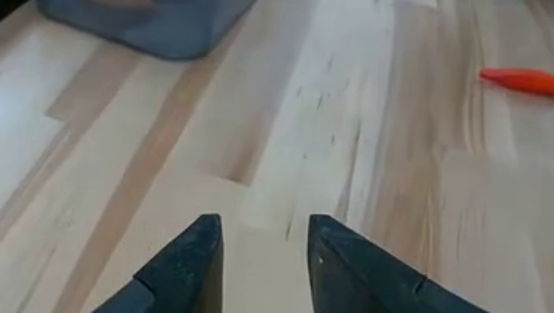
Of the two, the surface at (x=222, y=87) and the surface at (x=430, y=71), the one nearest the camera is the surface at (x=222, y=87).
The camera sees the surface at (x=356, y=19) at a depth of 37.5 cm.
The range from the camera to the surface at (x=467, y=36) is 38.3 cm.
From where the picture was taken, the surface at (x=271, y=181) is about 24.4 cm away.
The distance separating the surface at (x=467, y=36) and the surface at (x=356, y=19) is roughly 8.3 cm.
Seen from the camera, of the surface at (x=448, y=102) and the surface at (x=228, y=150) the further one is the surface at (x=448, y=102).
